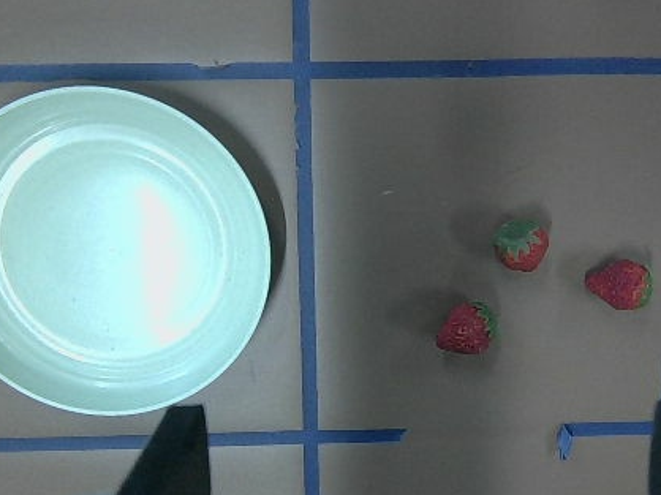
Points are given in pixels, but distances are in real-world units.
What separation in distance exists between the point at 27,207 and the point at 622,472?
419 mm

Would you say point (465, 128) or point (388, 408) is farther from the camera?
point (388, 408)

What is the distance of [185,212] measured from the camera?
0.451 m

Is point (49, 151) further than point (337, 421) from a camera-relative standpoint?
No

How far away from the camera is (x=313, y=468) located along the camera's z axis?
496 mm

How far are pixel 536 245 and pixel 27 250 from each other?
305 mm

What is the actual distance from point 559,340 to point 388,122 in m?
0.178

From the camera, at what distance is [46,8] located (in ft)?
1.409

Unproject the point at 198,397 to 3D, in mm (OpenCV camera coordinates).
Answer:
(-85, 97, 485)

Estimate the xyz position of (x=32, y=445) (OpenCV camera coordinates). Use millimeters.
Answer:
(-194, 129, 495)

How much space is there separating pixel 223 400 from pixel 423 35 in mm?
261

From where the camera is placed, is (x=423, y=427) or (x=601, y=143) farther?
(x=423, y=427)

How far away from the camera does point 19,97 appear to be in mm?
442

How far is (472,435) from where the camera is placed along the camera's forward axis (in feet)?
1.598

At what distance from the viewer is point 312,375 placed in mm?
479

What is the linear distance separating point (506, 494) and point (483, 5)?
1.044 ft

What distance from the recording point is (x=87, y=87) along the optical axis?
0.422 meters

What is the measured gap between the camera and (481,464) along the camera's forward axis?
1.613 feet

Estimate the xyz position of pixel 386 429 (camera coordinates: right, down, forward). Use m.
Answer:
(0.037, 0.120, 0.487)

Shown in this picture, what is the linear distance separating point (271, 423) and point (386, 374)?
8.3 cm

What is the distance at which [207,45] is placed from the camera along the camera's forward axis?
16.99 inches
